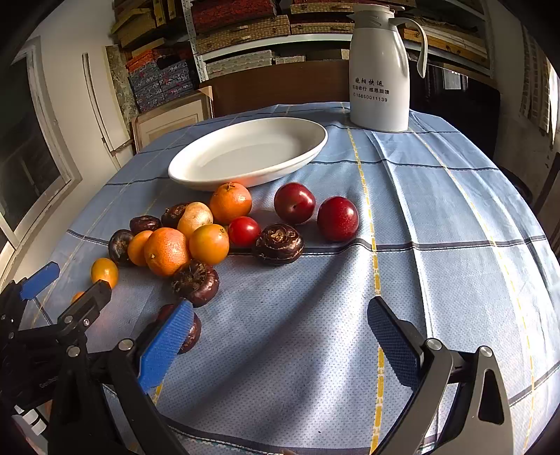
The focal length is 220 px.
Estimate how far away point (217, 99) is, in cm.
104.6
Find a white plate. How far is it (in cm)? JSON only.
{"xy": [261, 151], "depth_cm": 34.8}
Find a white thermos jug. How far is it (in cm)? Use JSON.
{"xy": [380, 81], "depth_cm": 30.1}
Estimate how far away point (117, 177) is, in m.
0.430
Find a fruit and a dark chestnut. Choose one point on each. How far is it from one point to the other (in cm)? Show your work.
Fruit: pixel (230, 201), depth: about 20.9 cm
Dark chestnut: pixel (279, 245), depth: about 17.4 cm
Offset across the image: about 6.5 cm
Depth offset = 20.9 - 17.4 = 3.5 cm
Straight-line distance = sqrt(offset across the image^2 + depth offset^2) = sqrt(6.5^2 + 3.5^2) = 7.4 cm
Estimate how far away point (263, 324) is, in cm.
15.0
